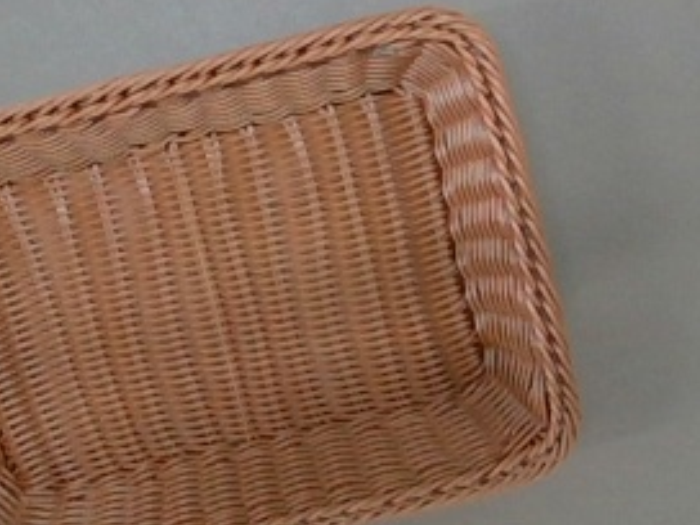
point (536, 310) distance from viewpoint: 49.9 cm
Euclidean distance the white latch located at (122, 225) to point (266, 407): Not in the image
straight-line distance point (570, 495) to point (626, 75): 23.9 cm
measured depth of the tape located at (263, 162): Not in this picture
